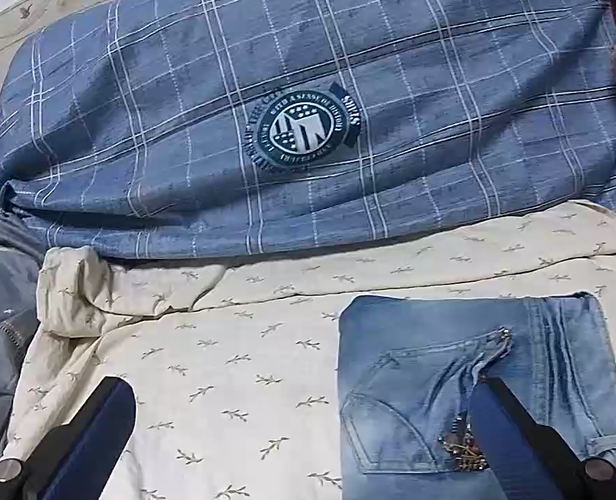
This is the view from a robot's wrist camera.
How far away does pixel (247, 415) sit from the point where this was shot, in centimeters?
34.7 centimeters.
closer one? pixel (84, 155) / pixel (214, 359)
Pixel (214, 359).
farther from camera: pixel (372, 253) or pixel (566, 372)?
Pixel (372, 253).
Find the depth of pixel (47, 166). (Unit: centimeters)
57.2 centimeters.
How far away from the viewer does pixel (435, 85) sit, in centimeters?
54.8 centimeters.
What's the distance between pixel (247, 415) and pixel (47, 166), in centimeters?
50.9 centimeters.
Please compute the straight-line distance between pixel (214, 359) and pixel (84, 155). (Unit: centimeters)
40.2 centimeters.
